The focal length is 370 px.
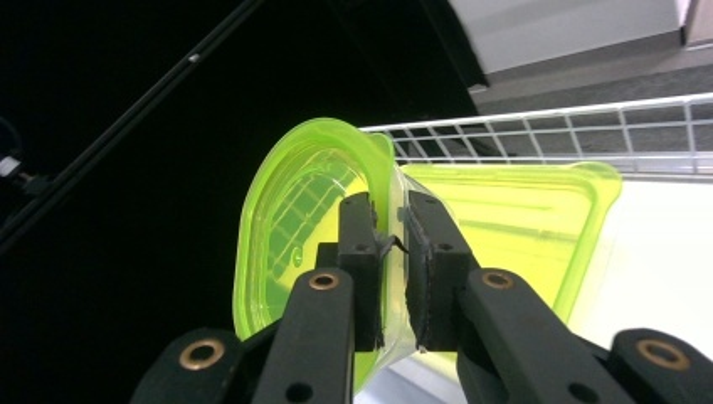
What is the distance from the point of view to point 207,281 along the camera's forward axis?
1.16 metres

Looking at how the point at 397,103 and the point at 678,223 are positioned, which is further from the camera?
the point at 397,103

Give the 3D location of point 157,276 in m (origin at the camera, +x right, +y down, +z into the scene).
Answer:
(-0.582, 0.221, 1.066)

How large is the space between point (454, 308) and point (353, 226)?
3.1 centimetres

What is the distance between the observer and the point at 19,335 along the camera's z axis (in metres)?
0.89

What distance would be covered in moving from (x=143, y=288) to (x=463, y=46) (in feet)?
5.65

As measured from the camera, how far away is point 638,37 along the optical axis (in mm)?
1536

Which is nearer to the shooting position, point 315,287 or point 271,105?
point 315,287

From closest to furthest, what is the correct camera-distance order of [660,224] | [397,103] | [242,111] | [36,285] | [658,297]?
[658,297]
[660,224]
[36,285]
[242,111]
[397,103]

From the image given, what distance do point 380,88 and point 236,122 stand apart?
632mm

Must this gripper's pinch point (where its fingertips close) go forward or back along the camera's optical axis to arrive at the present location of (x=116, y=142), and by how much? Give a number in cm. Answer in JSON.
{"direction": "forward", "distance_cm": 84.7}

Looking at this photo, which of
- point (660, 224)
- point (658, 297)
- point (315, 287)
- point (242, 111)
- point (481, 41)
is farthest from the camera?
point (481, 41)

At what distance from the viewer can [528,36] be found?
5.627 ft

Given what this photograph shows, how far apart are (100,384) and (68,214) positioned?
47.9cm

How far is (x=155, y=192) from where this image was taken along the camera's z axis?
104.0cm

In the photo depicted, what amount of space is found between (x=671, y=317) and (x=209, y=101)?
1139mm

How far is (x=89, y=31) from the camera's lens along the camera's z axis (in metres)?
0.93

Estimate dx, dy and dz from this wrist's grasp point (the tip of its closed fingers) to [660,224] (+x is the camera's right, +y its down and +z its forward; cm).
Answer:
(30.1, 1.7, 25.7)

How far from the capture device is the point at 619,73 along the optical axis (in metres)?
1.50

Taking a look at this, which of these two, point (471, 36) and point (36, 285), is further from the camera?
point (471, 36)

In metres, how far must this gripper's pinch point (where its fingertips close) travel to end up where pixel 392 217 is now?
0.003

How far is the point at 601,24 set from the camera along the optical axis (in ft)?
5.11

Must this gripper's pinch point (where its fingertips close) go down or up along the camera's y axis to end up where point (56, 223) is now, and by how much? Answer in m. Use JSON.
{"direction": "down", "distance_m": 0.047}

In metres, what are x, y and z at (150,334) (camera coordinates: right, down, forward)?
(-0.604, 0.390, 1.068)

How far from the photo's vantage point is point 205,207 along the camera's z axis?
1134 millimetres

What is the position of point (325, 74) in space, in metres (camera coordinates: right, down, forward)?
(-0.112, -0.467, 1.348)

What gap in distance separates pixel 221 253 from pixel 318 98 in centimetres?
64.2
